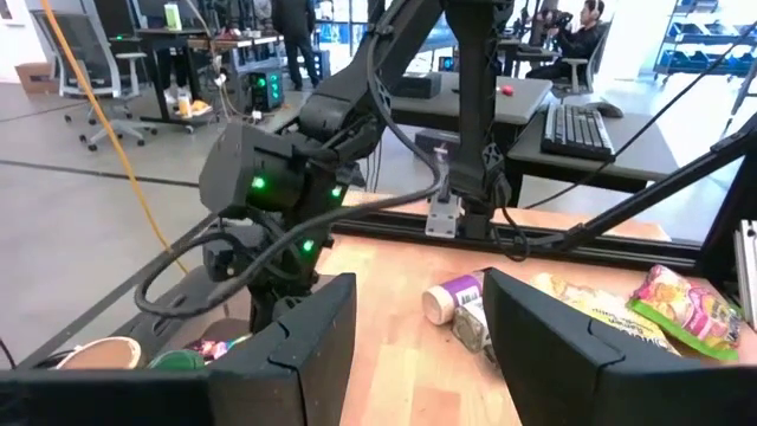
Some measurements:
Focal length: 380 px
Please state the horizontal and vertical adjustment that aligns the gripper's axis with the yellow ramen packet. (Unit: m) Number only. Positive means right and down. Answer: +0.251, +0.196
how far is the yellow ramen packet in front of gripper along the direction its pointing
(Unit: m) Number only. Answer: 0.290
